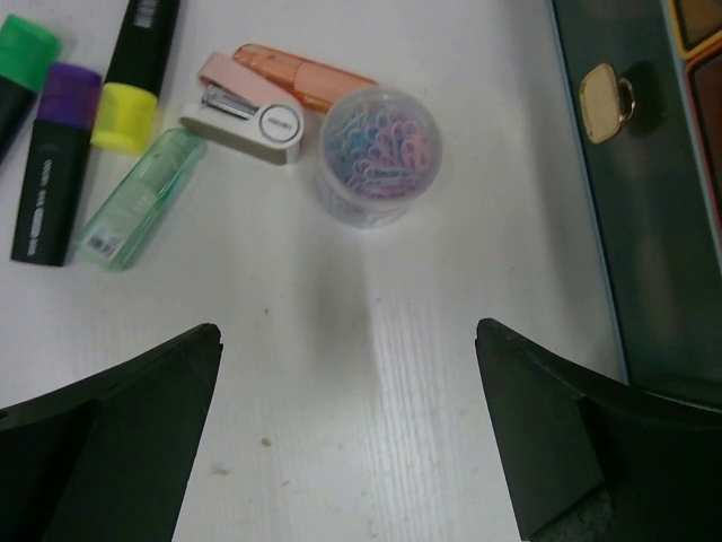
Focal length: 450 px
What's the distance to point (661, 364) from the camera position?
A: 110 millimeters B: 242 millimeters C: 50 millimeters
B: 242 millimeters

Can you tell me which is farther away, point (26, 32) or point (182, 457)?
A: point (26, 32) B: point (182, 457)
A: point (26, 32)

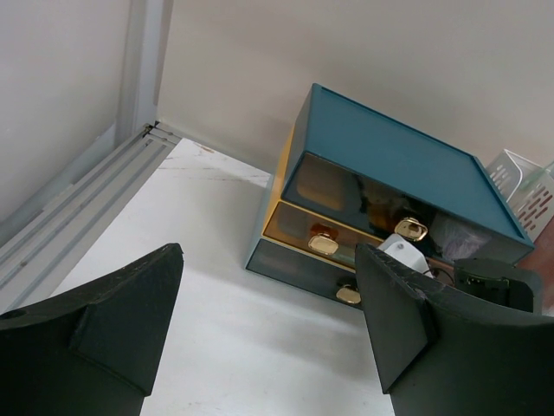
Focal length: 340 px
What's the distance to point (28, 81) from the camera position?
A: 652 millimeters B: 436 millimeters C: 976 millimeters
B: 436 millimeters

Can you tell me which is farther away, point (112, 375) or point (24, 16)?
A: point (112, 375) B: point (24, 16)
B: point (24, 16)

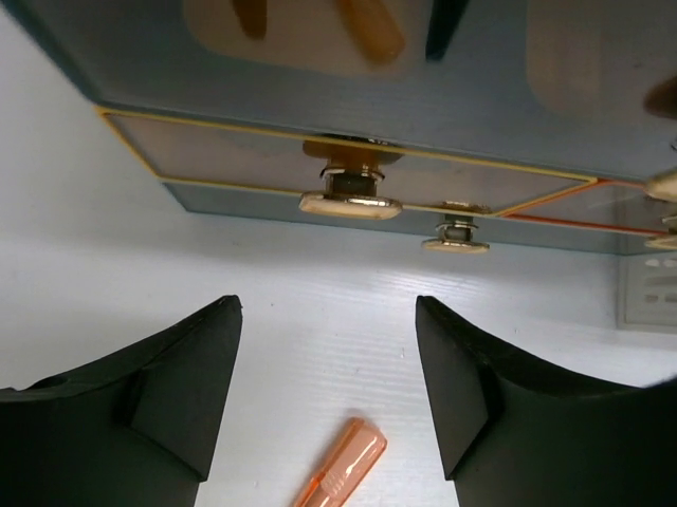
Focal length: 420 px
What's the distance to point (527, 429) from the camera position?
A: 60 millimeters B: 30 millimeters
A: 60 millimeters

Can you tell me which is farther away, point (326, 132) or point (559, 206)?
A: point (559, 206) B: point (326, 132)
A: point (559, 206)

